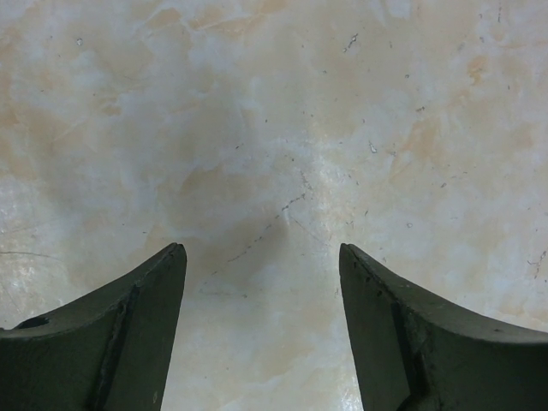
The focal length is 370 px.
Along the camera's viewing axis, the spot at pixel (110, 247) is 161 millimetres out.
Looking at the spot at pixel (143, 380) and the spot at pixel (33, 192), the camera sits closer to the spot at pixel (143, 380).
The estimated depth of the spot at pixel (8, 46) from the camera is 142 millimetres.
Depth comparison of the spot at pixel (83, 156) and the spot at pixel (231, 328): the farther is the spot at pixel (231, 328).
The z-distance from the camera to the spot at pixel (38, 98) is 147 millimetres.
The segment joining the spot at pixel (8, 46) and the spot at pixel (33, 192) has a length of 58 millimetres.
